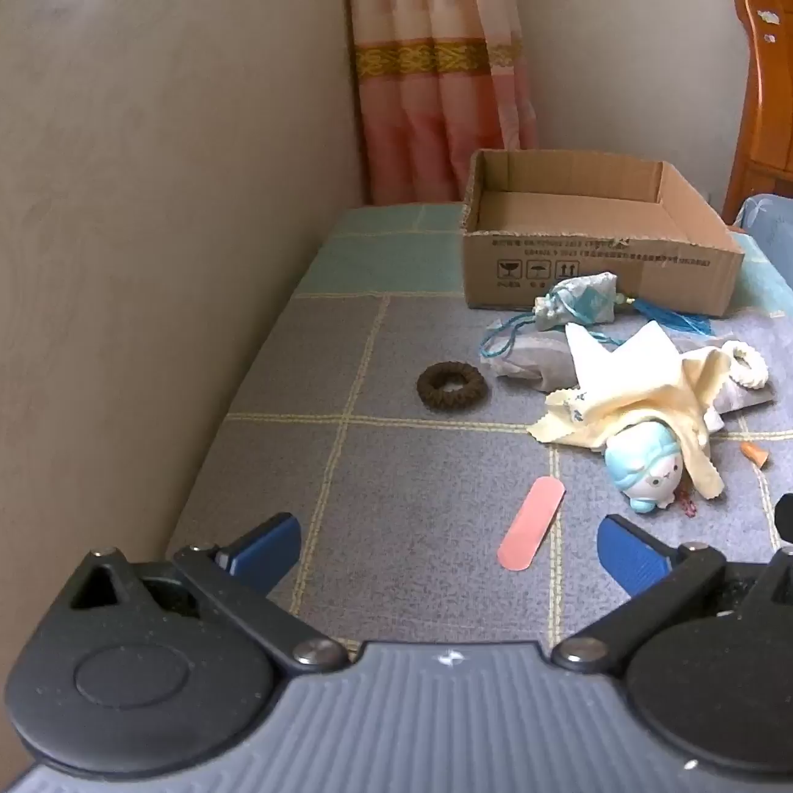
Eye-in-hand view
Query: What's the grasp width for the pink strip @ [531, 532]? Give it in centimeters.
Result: 2.2 cm.
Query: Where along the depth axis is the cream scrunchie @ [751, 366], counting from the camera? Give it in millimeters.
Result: 308 mm.
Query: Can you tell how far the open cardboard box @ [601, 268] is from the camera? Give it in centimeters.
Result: 35.2 cm.
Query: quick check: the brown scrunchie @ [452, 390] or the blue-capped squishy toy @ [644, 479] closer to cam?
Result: The blue-capped squishy toy.
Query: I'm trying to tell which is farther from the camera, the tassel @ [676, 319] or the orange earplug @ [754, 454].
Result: The tassel.
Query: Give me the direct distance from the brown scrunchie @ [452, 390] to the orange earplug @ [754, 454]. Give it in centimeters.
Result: 22.4 cm.
